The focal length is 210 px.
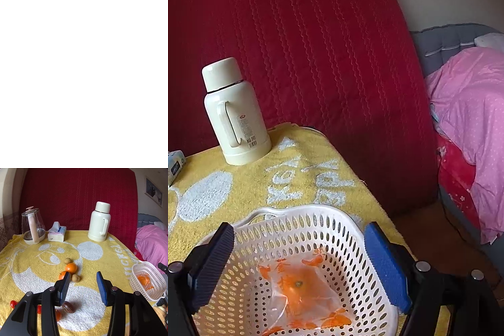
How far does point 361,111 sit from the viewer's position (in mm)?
973

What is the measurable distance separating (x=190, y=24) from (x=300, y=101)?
2.423 ft

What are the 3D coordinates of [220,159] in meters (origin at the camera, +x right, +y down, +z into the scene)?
(-0.300, -0.024, 0.478)

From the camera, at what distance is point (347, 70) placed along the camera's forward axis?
915mm

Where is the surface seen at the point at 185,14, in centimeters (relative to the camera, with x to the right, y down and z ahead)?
(-72.2, -82.0, 62.6)

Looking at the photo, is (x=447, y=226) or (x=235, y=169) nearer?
(x=235, y=169)

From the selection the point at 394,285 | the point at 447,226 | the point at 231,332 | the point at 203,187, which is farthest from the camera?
the point at 447,226

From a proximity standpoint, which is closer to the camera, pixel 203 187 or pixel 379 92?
pixel 203 187

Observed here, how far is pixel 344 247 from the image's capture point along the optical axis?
7.31 inches

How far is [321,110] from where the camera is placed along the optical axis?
93.9 cm

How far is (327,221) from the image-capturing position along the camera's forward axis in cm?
19.9

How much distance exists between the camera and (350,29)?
2.835 feet

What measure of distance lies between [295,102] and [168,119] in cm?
67.6

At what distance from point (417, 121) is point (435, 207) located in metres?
0.534

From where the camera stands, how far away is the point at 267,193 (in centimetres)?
33.9

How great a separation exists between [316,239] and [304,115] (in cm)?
80.2

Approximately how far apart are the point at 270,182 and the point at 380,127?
0.770 metres

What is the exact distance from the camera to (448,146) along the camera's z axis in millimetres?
1055

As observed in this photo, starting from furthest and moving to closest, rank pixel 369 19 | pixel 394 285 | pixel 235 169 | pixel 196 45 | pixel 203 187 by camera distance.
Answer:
pixel 369 19 > pixel 196 45 > pixel 235 169 > pixel 203 187 > pixel 394 285

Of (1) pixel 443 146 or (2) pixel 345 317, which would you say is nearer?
(2) pixel 345 317

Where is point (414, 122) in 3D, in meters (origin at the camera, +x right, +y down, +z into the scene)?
(0.433, -0.240, 1.042)

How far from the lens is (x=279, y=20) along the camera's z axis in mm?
783

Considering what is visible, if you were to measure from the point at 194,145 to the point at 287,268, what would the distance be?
3.224 feet
